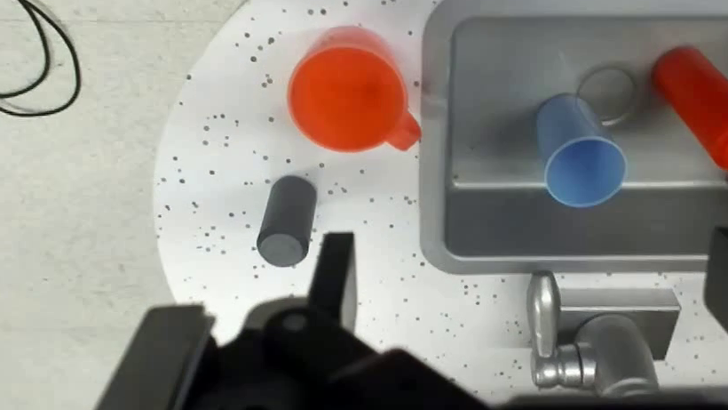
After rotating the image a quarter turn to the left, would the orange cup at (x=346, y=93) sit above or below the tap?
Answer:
below
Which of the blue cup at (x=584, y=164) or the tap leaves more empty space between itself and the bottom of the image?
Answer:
the blue cup
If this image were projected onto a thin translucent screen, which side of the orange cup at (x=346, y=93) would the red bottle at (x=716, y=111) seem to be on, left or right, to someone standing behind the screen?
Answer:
left
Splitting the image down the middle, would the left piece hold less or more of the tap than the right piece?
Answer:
less
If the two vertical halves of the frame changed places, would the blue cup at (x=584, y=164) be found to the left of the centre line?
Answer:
yes
